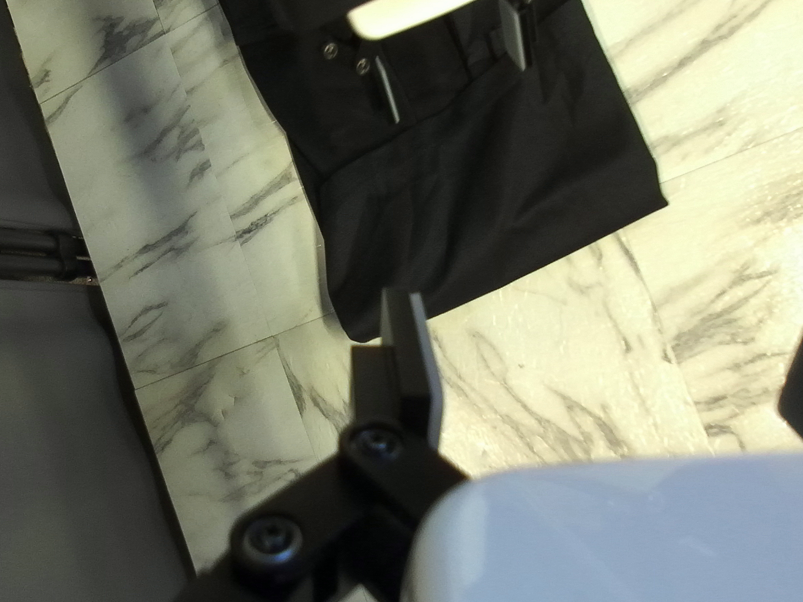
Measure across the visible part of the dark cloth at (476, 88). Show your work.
True size ~ 26.0 cm
Opposite edges: (293, 156), (598, 43)
Apparent size = sqrt((598 - 293)**2 + (156 - 43)**2) = 325 px
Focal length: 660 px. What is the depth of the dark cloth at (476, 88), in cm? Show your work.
Depth = focal length * true size / apparent size = 660 * 26.0 / 325 = 52.8 cm
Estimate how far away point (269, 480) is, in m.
0.612
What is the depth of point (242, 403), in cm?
61.8
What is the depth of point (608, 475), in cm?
7.6
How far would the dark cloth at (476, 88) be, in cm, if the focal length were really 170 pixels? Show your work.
Depth = focal length * true size / apparent size = 170 * 26.0 / 325 = 13.6 cm
